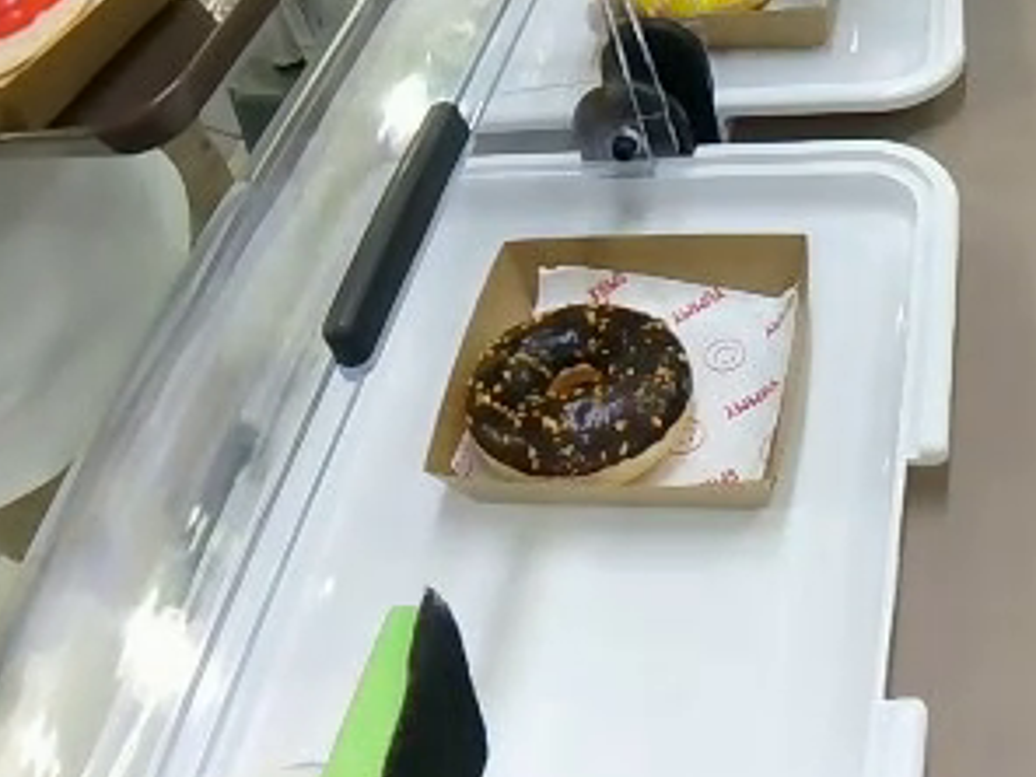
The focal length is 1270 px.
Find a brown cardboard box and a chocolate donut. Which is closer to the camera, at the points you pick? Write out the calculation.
Brown cardboard box: at (736, 264), depth ~ 55.8 cm
Chocolate donut: at (579, 397), depth ~ 50.6 cm
Compare the depths: 50.6 < 55.8
Closer to the camera: chocolate donut
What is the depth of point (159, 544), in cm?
31.5
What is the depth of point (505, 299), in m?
0.56
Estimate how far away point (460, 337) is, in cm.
57.2
